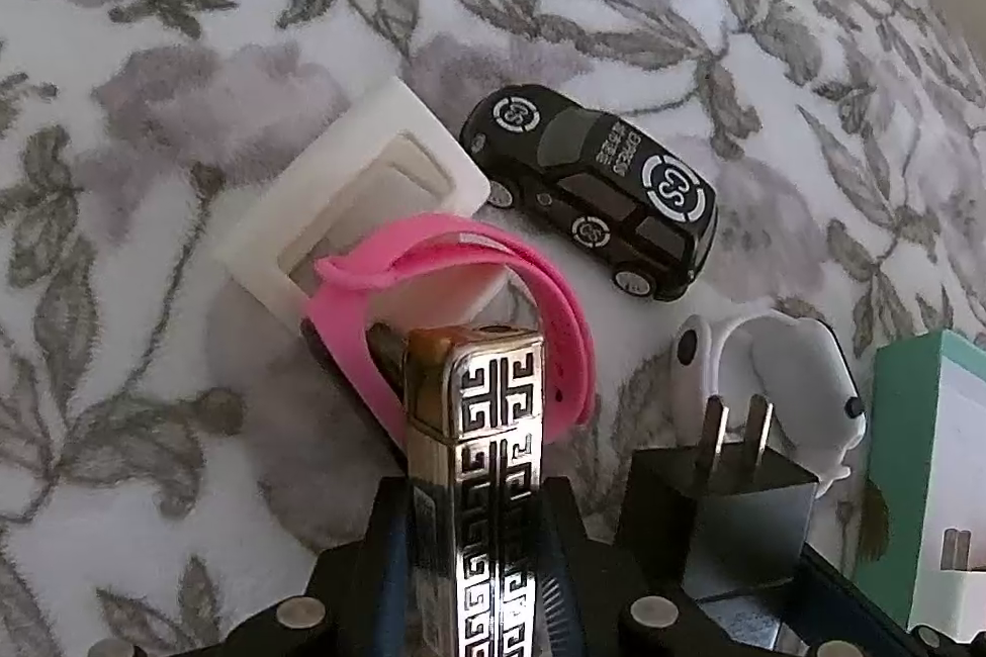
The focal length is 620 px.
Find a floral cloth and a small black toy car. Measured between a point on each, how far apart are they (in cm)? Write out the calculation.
Floral cloth: pixel (1, 19), depth: about 12.7 cm
Small black toy car: pixel (579, 170), depth: about 14.2 cm
Offset in the image plane: about 17.3 cm
Depth offset = 14.2 - 12.7 = 1.5 cm
Distance = sqrt(offset in the image plane^2 + depth offset^2) = sqrt(17.3^2 + 1.5^2) = 17.4 cm
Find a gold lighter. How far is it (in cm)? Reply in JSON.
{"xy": [472, 384], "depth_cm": 10.0}
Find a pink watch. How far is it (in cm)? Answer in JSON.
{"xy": [428, 243], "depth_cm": 11.0}
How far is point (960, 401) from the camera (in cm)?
20.1
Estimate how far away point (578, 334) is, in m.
0.134
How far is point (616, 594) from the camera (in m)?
0.085
